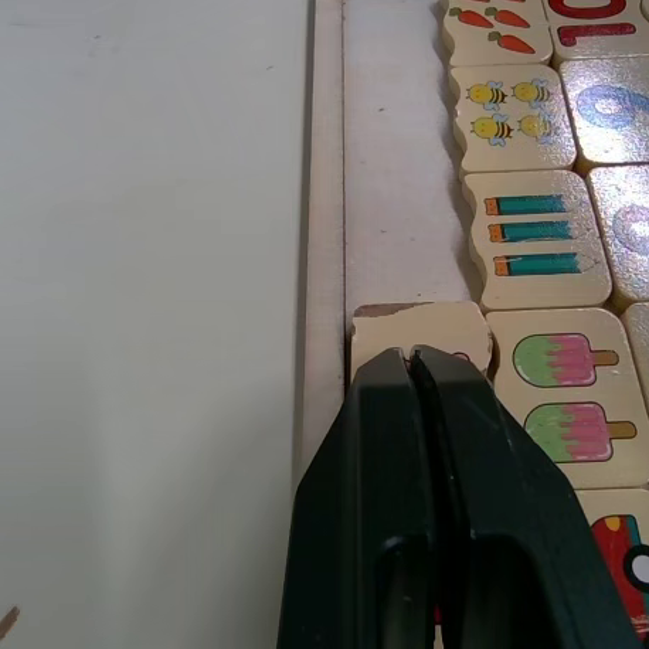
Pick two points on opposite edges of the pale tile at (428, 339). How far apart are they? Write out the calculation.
Actual span: about 2.8 cm
Endpoints: (351, 341), (493, 338)
Span in pixels = sqrt((493 - 351)^2 + (341 - 338)^2) = 142 px
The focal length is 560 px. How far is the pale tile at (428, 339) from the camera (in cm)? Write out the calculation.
Depth = focal length * actual span / span in pixels = 560 * 2.8 / 142 = 11.0 cm
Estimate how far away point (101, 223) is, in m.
0.136
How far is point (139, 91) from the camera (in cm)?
15.7
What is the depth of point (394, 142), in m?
0.141
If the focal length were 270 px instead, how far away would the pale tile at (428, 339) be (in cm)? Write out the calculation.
Depth = focal length * actual span / span in pixels = 270 * 2.8 / 142 = 5.3 cm
